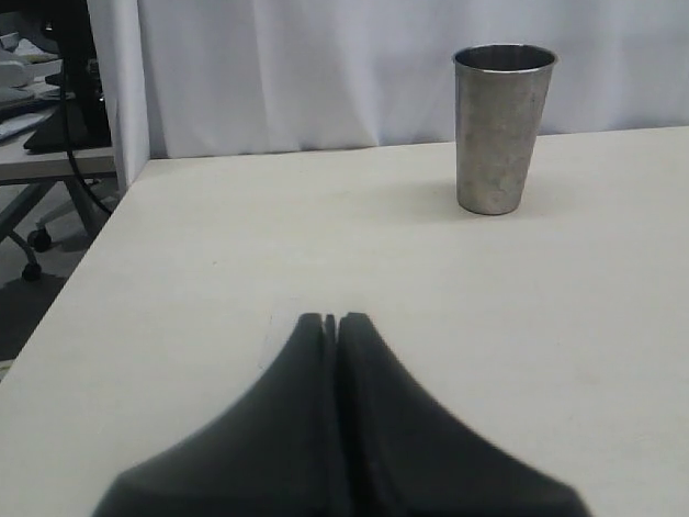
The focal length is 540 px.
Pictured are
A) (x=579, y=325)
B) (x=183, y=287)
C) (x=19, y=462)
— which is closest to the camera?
(x=19, y=462)

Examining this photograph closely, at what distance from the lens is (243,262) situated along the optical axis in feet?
1.610

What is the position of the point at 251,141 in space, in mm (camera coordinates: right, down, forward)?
(-119, -151, 686)

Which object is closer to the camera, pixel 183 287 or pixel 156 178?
pixel 183 287

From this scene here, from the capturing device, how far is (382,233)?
51.8cm

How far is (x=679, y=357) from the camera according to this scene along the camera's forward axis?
1.194 ft

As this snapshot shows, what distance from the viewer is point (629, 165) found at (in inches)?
23.69

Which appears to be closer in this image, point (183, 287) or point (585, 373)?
point (585, 373)

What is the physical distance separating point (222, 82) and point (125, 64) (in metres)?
0.107

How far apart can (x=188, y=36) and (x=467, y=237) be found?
1.281 ft

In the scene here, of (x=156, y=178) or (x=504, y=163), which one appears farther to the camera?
(x=156, y=178)

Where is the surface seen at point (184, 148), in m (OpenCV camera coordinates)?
(-0.207, -0.142, 0.694)

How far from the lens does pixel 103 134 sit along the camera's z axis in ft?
2.655

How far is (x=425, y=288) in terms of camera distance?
443mm

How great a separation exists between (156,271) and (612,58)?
566 mm

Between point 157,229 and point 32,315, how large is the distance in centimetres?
148.5

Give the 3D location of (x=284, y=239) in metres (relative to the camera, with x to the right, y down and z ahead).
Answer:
(-0.058, -0.018, 0.518)

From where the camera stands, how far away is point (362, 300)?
0.435 meters

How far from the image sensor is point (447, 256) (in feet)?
1.567

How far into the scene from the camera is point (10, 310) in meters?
1.803

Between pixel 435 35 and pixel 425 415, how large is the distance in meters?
0.619

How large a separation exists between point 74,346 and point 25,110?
0.756m

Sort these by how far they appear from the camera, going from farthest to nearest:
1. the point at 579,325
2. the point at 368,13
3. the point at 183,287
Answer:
the point at 368,13
the point at 183,287
the point at 579,325
